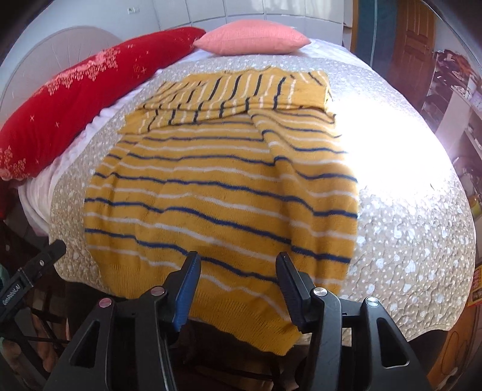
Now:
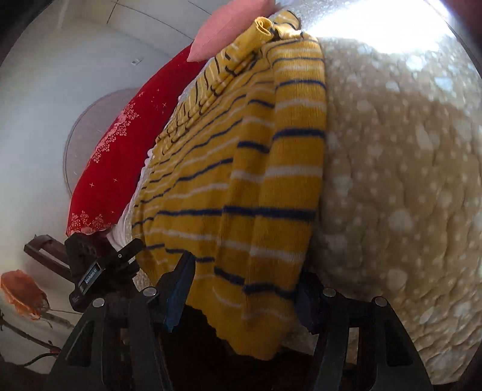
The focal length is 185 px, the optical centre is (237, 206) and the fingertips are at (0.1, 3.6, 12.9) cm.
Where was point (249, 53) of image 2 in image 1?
[302, 104]
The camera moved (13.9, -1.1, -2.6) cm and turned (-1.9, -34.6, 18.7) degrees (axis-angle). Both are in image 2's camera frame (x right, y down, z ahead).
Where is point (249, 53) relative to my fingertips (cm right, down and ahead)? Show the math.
Same point in image 1: (302, 104)
Lens distortion: large, but it mostly cancels out here
Without the rotation = (302, 104) rotated by (1.9, 34.6, -18.7) degrees = (419, -4)
Shift in x = 419 - 249 = 170 px
Pixels from centre = 419 - 237 = 182 px
Depth = (focal length · move right - pixels from centre · move ahead) / shift = (185 · 13.9 - 182 · (-2.6)) / 170 = (2571.5 - (-473.2)) / 170 = 3044.7 / 170 = 17.9 cm
Right of the camera ≈ 1.6 cm
Down from the camera ≈ -20.0 cm
From the fingertips = (right, down, depth) - fingertips = (1.6, -20.0, 17.9) - (0.1, 3.6, 12.9) = (1.5, -23.6, 5.0) cm
Is that point where the fingertips would close? no
